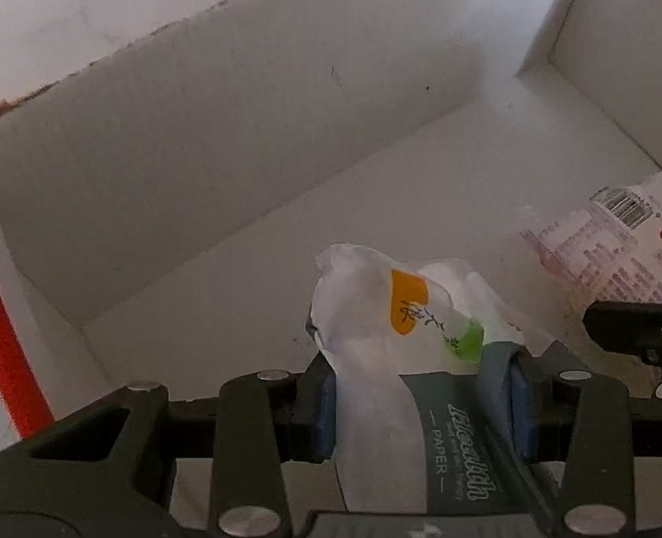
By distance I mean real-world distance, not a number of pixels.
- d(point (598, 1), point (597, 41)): 2.2 cm
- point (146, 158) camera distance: 17.8 cm
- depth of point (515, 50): 26.8 cm
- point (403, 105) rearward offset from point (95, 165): 8.0 cm
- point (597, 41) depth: 25.8 cm
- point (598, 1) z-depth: 24.2 cm
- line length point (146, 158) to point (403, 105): 11.9 cm
